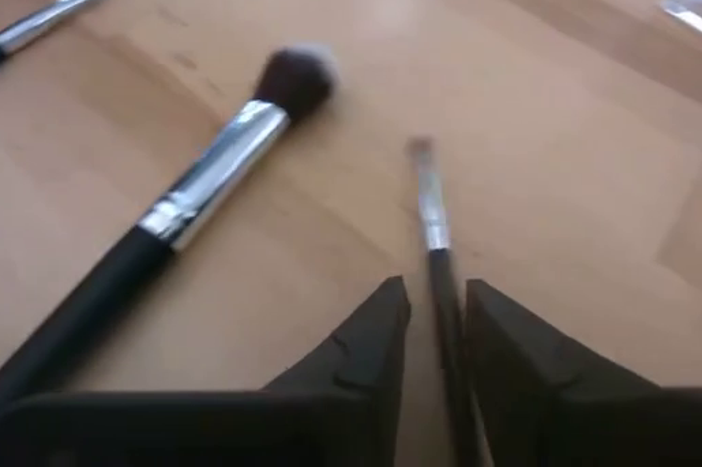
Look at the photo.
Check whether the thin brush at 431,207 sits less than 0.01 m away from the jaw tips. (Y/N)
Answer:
N
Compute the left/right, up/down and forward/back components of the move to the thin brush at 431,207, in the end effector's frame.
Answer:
It's 0.001 m left, 0.022 m up and 0.006 m forward in the gripper's frame.
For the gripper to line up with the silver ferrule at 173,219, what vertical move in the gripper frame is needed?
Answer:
Go 0.023 m up.
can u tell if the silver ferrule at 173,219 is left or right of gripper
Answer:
Going by the photo, left.
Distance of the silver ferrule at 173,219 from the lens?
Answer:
Around 0.096 m.
